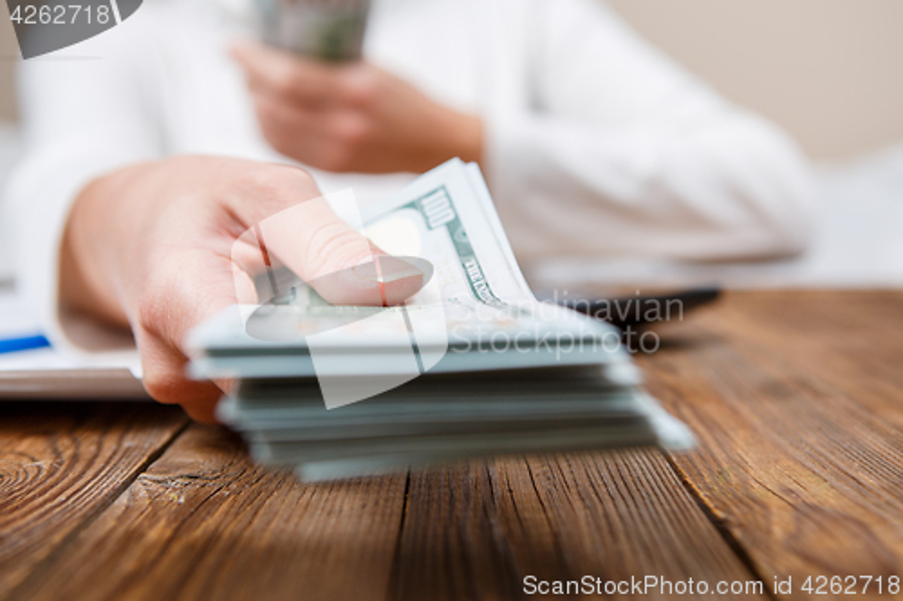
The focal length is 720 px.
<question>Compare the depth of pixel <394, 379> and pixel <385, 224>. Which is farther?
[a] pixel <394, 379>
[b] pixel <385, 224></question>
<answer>b</answer>
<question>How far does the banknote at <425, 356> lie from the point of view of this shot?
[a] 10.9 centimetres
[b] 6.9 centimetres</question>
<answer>a</answer>
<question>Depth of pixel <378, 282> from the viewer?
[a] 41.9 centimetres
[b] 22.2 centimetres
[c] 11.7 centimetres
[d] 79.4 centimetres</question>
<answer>c</answer>
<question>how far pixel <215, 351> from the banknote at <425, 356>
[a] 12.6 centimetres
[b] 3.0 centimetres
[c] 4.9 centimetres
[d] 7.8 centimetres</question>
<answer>b</answer>
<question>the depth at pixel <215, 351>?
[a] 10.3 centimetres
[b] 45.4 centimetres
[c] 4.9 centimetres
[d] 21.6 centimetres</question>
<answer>a</answer>
